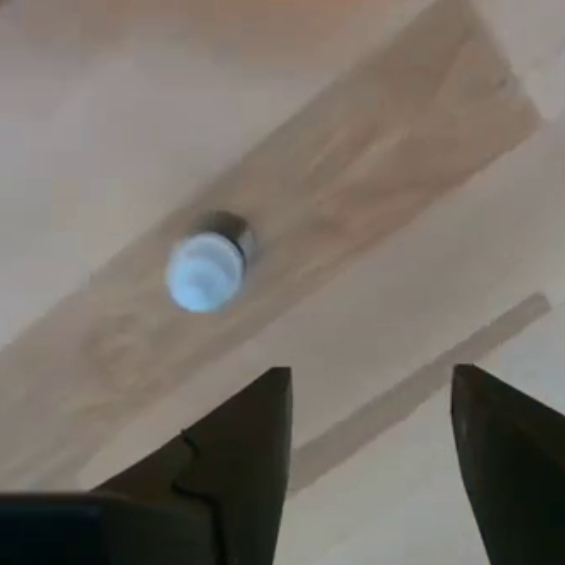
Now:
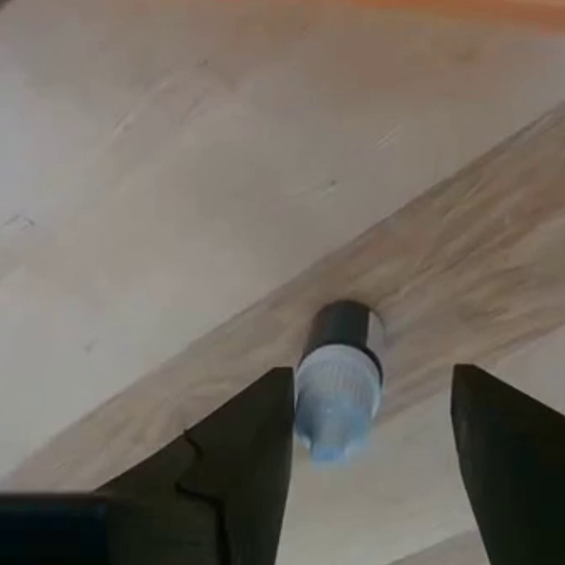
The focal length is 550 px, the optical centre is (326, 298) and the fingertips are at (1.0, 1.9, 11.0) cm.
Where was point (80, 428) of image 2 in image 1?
[0, 359]
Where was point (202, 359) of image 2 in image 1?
[108, 283]
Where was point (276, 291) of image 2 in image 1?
[165, 217]
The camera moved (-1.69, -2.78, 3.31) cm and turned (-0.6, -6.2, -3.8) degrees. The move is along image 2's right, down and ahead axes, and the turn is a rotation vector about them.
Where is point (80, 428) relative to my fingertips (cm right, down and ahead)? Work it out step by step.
In image 1: (0, 359)
Lens distortion: small
With the camera's turn undone = (0, 359) rotated by (0.6, 6.2, 3.8) degrees = (73, 331)
Disparity in y = 331 − 428 = -97 px
Pixels from centre = 331 − 298 = 33 px
Depth = (focal length × move down − pixels from centre × move ahead) / disparity = (550 × (-2.78) − 33 × 3.31) / (-97) = (-1529 − 109.23) / (-97) = -1638.23 / (-97) = 16.9 cm
Right of the camera = (x − centre x) × depth / focal length = (80 − 326) × 16.9 / 550 = -7.6 cm
Down from the camera = (y − centre y) × depth / focal length = (428 − 298) × 16.9 / 550 = 4.0 cm
Offset = (right, down, depth) − fingertips = (-7.6, 4.0, 16.9) − (1.0, 1.9, 11.0) = (-8.6, 2.1, 5.9) cm
If I closed now, would that point be between the fingertips? no
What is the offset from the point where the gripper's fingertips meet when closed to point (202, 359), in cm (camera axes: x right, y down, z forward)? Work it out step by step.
In image 1: (108, 283)
Lens distortion: small
With the camera's turn undone = (108, 283) rotated by (0.6, 6.2, 3.8) degrees = (176, 266)
Disparity in y = 266 − 359 = -93 px
Pixels from centre = 266 − 298 = -32 px
Depth = (focal length × move down − pixels from centre × move ahead) / disparity = (550 × (-2.78) − (-32) × 3.31) / (-93) = (-1529 − (-105.92)) / (-93) = -1423.08 / (-93) = 15.3 cm
Right of the camera = (x − centre x) × depth / focal length = (202 − 326) × 15.3 / 550 = -3.4 cm
Down from the camera = (y − centre y) × depth / focal length = (359 − 298) × 15.3 / 550 = 1.7 cm
Offset = (right, down, depth) − fingertips = (-3.4, 1.7, 15.3) − (1.0, 1.9, 11.0) = (-4.4, -0.2, 4.3) cm
If I closed now, would that point be between the fingertips? no
